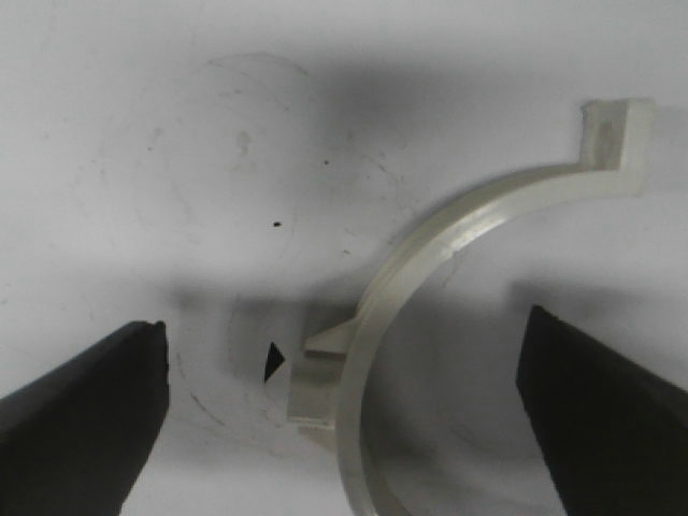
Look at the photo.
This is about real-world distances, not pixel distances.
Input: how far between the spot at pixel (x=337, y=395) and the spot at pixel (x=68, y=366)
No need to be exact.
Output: 6 centimeters
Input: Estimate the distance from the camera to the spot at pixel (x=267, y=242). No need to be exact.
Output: 14 centimeters
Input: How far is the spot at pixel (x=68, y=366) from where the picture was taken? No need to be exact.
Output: 8 centimeters
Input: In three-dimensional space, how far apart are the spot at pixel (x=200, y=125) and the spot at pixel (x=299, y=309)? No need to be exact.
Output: 5 centimeters
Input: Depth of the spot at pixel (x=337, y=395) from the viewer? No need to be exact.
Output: 13 centimeters
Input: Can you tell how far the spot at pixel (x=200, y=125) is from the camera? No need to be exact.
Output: 14 centimeters
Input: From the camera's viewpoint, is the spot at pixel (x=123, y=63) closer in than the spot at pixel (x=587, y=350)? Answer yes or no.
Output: no
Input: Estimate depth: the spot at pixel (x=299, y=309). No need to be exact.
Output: 14 centimeters
